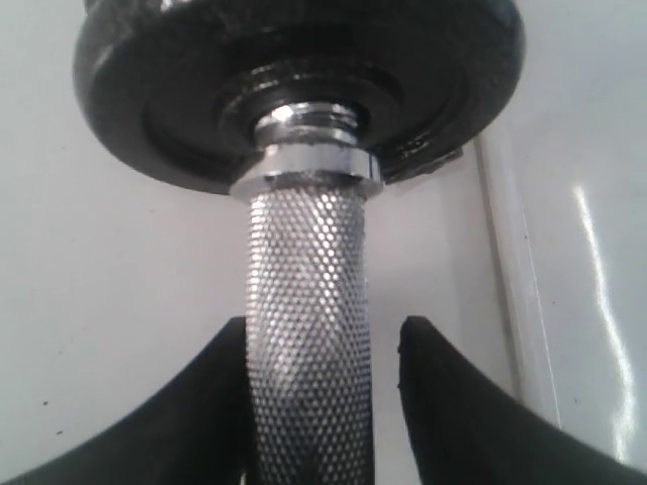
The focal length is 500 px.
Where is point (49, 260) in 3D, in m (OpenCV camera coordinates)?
(-0.081, 0.012, 0.150)

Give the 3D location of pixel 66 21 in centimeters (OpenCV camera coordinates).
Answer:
(-8.7, -6.8, 17.2)

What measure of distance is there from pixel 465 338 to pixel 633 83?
0.17 m

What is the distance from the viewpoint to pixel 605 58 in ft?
0.82

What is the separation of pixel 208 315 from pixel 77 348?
39 millimetres

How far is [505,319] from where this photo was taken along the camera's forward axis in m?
0.19

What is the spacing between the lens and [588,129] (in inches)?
9.20

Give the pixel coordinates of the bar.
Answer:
(308, 303)

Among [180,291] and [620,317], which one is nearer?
[180,291]

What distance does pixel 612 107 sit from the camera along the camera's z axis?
244 mm

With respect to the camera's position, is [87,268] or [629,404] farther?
[629,404]

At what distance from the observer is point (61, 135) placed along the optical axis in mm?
161

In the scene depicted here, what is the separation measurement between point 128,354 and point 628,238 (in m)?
0.21

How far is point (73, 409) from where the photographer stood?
0.14 metres

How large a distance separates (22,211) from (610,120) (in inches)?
9.80

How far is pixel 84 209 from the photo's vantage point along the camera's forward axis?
15.7 centimetres

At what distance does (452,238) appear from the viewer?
0.637ft
